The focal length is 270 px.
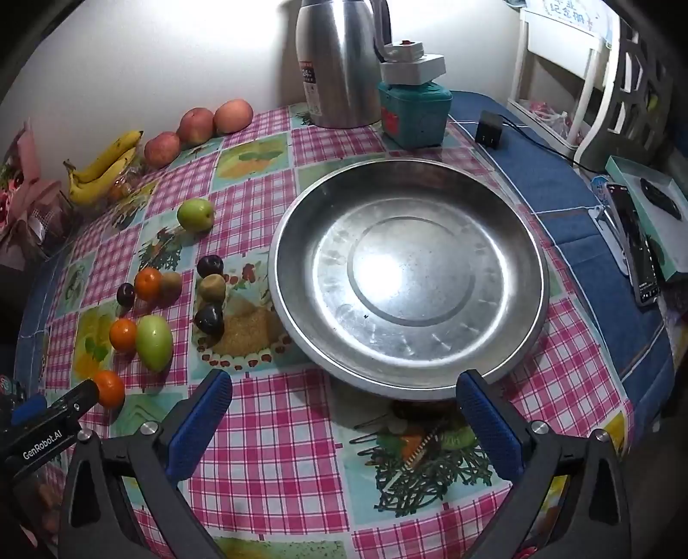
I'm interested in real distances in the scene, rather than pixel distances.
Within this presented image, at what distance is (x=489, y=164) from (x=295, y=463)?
388mm

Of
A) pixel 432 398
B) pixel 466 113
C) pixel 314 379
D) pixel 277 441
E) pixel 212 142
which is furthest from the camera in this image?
pixel 212 142

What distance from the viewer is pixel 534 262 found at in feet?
0.584

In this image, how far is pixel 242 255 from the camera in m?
0.244

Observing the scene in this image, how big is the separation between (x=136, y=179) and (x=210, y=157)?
0.189 meters

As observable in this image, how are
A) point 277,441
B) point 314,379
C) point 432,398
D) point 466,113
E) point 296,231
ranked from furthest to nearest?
point 466,113
point 296,231
point 314,379
point 277,441
point 432,398

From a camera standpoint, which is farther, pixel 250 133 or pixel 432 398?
pixel 250 133

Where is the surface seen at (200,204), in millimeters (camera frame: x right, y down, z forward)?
(-157, -101, 248)

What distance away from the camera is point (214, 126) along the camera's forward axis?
379mm

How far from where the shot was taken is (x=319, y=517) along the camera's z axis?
12.3 centimetres

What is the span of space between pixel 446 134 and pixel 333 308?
32.1 centimetres

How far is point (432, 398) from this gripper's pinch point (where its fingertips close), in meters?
0.057

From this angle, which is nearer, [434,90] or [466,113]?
[434,90]

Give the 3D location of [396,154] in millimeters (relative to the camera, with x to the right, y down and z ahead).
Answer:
(69, -181, 299)

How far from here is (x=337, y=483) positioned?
5.40 inches

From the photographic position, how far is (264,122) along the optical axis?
392 mm

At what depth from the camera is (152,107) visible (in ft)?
1.053

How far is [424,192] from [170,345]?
0.932 feet

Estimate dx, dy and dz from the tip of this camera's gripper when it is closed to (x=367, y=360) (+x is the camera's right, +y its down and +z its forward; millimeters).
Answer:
(16, 10, 53)

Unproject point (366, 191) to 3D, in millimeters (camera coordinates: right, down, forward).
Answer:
(24, -106, 254)

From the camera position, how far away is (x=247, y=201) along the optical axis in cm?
28.4

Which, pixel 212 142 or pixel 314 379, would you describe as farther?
pixel 212 142

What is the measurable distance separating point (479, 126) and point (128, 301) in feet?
1.665

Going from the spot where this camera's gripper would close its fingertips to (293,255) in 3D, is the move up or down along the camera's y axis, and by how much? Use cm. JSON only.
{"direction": "up", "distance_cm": 7.0}

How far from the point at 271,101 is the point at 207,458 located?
1.852 ft

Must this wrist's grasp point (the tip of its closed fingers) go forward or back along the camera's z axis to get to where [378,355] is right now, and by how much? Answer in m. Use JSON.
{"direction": "forward", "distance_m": 0.058}

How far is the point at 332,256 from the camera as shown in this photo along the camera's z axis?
23.3 centimetres
